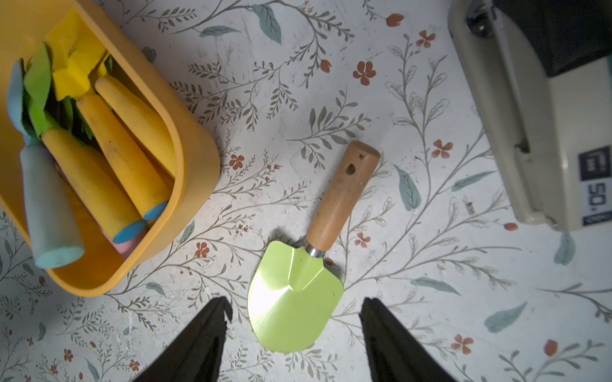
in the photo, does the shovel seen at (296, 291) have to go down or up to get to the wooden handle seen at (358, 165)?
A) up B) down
A

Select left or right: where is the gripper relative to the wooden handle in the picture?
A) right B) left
B

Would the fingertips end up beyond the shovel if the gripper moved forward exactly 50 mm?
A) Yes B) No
B

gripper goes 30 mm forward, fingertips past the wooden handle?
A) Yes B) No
B

